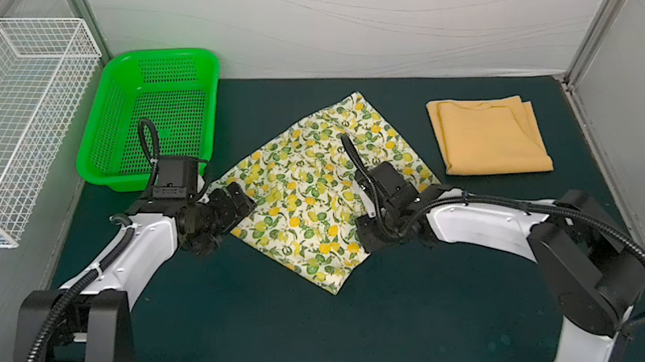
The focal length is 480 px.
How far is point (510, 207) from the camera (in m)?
0.591
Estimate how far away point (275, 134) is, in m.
1.129
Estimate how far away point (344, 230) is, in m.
0.959
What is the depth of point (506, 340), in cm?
84.0
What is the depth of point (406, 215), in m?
0.698
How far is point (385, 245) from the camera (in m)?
0.873
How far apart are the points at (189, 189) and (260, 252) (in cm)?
25.8
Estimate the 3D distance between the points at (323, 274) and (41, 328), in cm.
52.4
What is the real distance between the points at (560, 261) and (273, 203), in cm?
60.7
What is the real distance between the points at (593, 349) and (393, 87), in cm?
79.2
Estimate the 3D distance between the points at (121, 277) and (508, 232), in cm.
42.8
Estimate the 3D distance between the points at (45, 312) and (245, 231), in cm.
52.4
